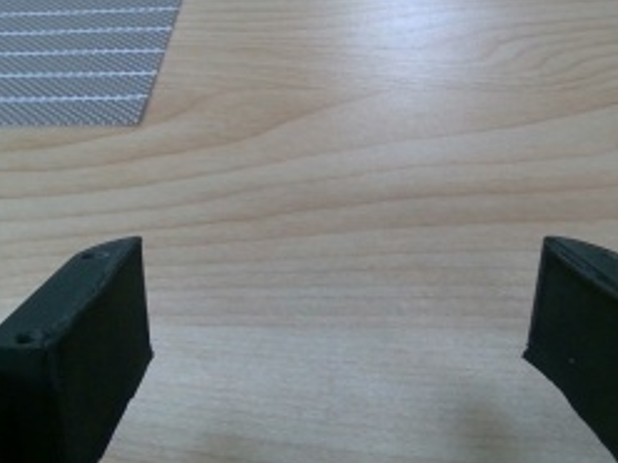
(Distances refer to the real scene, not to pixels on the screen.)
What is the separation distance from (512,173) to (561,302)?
0.251 ft

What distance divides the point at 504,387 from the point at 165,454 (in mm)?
78

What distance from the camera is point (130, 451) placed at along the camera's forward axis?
0.393ft

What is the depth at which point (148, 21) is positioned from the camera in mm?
210

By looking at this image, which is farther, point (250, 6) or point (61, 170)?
point (250, 6)

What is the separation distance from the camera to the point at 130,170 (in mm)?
167

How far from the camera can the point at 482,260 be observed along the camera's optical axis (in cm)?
14.2

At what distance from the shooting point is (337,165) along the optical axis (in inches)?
6.43

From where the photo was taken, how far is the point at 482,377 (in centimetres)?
12.5

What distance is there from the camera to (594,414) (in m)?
0.081

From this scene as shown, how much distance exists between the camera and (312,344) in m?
0.132

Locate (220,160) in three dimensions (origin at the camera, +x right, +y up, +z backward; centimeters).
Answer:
(-2.7, 2.2, -16.7)

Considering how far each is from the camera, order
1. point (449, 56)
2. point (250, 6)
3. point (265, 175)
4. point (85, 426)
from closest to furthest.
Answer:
point (85, 426) < point (265, 175) < point (449, 56) < point (250, 6)

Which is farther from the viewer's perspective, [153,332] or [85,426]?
[153,332]

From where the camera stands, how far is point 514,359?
12.7cm

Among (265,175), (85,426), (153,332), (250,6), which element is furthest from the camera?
(250,6)

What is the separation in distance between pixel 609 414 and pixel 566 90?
0.412 ft

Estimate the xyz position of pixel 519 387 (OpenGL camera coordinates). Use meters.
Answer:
(0.048, -0.035, -0.123)

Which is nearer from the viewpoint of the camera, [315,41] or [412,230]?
[412,230]

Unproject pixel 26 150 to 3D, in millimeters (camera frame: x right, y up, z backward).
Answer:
(-93, 27, -176)

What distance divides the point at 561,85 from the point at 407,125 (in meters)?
0.052

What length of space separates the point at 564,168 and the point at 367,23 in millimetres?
89

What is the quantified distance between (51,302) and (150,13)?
172 millimetres
